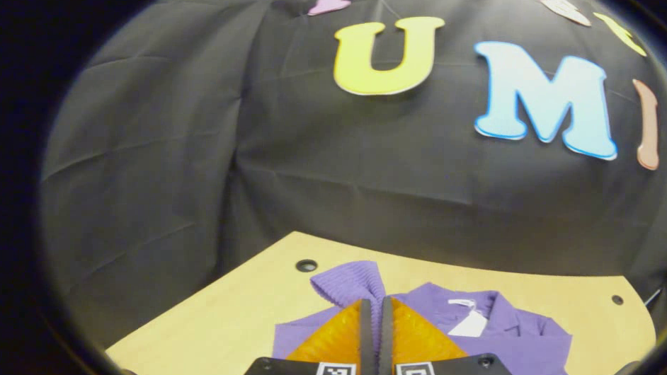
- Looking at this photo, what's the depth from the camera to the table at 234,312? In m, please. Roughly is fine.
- 0.37 metres.
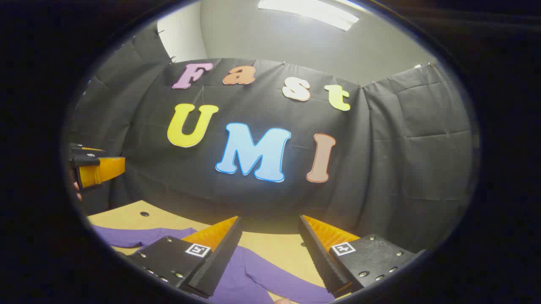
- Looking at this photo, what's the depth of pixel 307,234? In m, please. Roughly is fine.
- 0.10 metres.
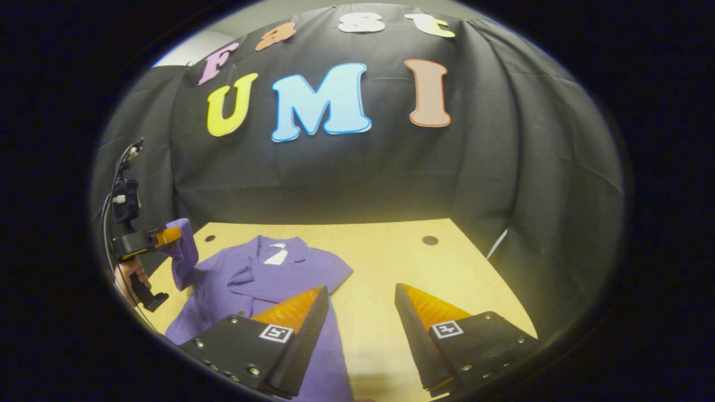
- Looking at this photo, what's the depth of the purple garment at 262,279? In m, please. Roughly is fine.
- 0.33 metres.
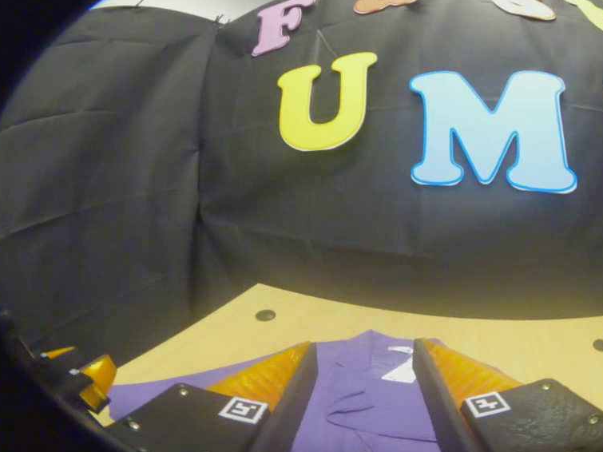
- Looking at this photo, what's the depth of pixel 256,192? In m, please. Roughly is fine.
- 0.75 metres.
